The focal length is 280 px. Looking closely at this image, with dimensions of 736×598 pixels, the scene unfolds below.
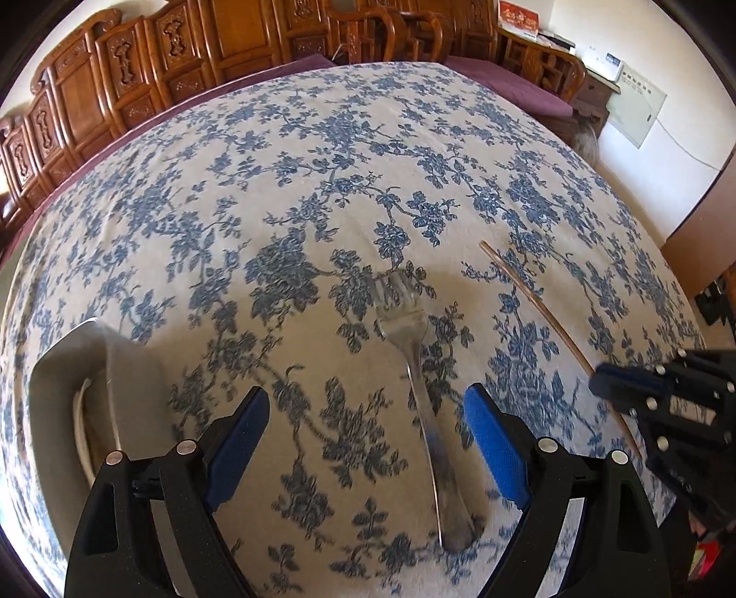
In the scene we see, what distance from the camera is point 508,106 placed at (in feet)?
1.088

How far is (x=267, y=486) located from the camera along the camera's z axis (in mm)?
124

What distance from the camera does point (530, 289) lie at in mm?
177

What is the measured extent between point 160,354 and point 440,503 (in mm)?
196

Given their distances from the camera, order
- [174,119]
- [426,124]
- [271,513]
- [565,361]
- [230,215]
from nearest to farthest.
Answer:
[271,513] → [565,361] → [230,215] → [426,124] → [174,119]

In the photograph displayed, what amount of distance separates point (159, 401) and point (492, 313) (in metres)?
0.216

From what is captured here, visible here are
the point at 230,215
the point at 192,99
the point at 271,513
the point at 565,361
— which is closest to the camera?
the point at 271,513

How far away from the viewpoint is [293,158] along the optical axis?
238 millimetres

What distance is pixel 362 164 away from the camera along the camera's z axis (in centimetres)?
23.2

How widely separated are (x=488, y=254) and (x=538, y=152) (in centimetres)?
21.5

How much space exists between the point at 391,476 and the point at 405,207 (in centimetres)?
18.4

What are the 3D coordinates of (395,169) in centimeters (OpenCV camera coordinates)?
(2.5, -12.9, 22.9)

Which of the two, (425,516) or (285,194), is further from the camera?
(285,194)

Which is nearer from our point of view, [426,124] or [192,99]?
[426,124]

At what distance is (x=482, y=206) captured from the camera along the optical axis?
212mm

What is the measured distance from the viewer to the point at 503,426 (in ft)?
0.249

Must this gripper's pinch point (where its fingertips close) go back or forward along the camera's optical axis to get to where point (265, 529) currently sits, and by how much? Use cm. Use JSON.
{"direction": "back", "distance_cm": 1.8}

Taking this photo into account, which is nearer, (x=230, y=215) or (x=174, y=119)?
(x=230, y=215)

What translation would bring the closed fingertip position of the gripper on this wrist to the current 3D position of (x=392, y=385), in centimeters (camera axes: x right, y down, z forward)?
(1.4, 0.4, 1.9)

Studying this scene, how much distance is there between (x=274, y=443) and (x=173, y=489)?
0.087 metres

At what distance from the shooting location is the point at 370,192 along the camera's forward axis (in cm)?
21.4

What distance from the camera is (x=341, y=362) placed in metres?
0.155

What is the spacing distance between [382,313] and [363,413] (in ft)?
0.190

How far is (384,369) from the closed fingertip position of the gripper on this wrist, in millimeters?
25

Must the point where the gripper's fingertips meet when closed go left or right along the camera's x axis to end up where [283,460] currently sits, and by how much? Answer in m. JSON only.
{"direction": "left", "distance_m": 0.044}

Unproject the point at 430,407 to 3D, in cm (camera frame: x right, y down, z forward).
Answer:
(3.4, 5.1, 14.5)

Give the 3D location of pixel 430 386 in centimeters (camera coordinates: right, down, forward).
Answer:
(3.5, 4.0, 15.0)
